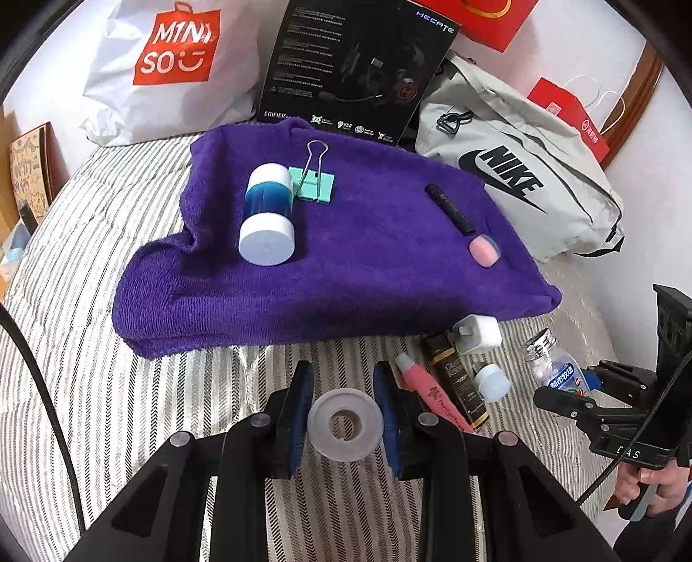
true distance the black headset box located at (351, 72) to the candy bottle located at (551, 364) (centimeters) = 37.9
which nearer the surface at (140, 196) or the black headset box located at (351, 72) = surface at (140, 196)
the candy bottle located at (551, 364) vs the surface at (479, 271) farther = surface at (479, 271)
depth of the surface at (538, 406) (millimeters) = 149
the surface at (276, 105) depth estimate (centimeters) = 29.2
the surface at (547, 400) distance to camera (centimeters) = 14.3
